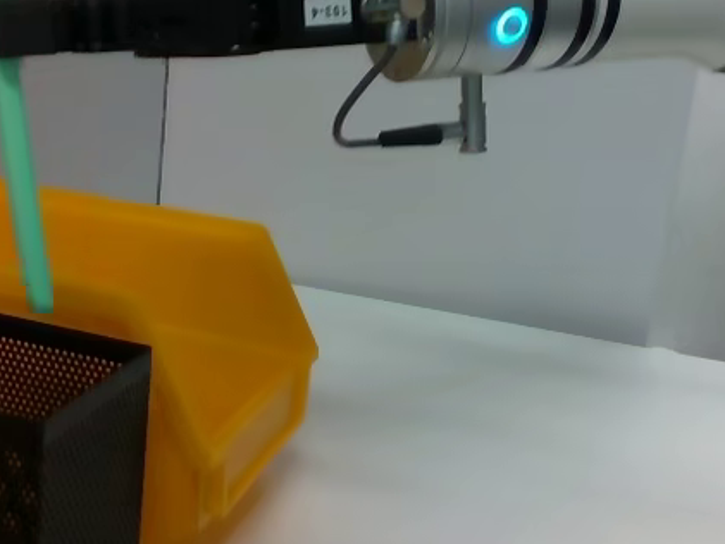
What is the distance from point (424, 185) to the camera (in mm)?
826

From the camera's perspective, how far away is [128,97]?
77.1cm

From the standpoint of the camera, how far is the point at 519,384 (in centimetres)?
69.5

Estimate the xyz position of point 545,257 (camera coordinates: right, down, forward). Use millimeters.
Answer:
(142, -12, 826)

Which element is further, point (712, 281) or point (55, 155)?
point (712, 281)

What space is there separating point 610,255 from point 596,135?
94 mm

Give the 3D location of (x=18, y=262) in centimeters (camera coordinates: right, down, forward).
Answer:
(-18.3, -0.5, 55.2)

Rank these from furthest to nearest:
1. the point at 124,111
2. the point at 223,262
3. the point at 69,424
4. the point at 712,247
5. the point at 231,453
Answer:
the point at 712,247 > the point at 124,111 > the point at 223,262 > the point at 231,453 > the point at 69,424

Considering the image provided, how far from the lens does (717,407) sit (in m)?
0.70

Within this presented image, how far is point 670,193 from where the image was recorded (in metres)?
0.80

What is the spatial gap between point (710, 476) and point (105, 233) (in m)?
0.35

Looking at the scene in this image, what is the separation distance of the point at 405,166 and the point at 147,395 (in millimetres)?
483

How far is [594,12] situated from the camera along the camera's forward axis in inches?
17.43

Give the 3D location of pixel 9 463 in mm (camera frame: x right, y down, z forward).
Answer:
(-106, 58, 314)

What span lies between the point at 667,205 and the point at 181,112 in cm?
38.4

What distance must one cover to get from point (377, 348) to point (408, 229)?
141 millimetres

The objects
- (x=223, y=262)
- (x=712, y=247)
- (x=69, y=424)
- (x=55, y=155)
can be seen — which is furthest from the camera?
(x=712, y=247)

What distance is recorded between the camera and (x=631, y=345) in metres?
0.80

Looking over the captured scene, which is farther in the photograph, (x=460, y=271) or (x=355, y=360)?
(x=460, y=271)

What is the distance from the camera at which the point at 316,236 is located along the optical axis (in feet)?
2.79

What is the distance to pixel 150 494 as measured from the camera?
1.350 feet

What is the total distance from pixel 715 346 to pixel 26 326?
2.48 m

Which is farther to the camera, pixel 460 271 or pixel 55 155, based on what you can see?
pixel 460 271
